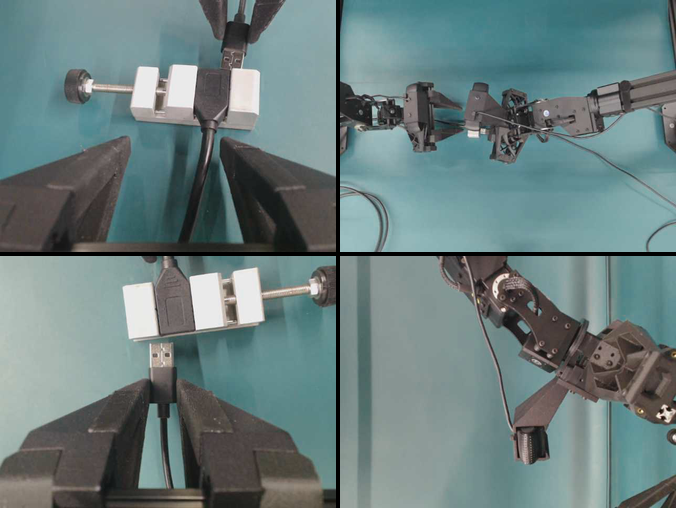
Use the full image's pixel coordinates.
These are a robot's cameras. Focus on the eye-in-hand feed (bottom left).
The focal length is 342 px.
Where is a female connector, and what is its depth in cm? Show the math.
Location: (176, 300)
Edges: (155, 297), (190, 292)
Apparent size = √((190 - 155)² + (297 - 292)²) = 35 px
Actual size ≈ 1.5 cm
Distance = focal length · actual size / apparent size = 342 · 1.5 / 35 = 14.7 cm
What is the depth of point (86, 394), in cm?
17.6
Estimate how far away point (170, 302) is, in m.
0.15
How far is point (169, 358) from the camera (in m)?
0.16
